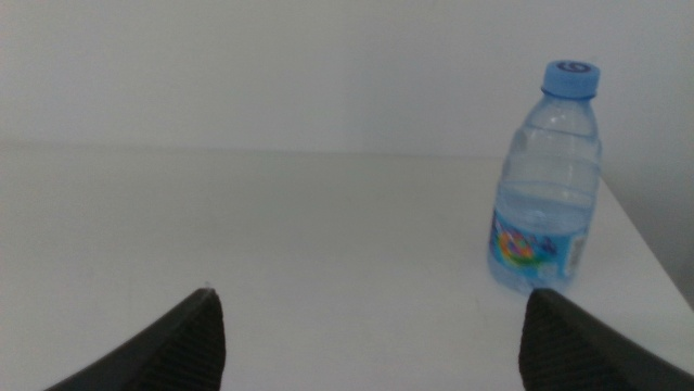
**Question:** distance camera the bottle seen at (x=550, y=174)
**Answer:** 33 centimeters

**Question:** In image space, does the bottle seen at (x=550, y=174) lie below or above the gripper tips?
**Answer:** Above

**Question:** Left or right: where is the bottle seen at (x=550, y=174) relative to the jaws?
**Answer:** Right

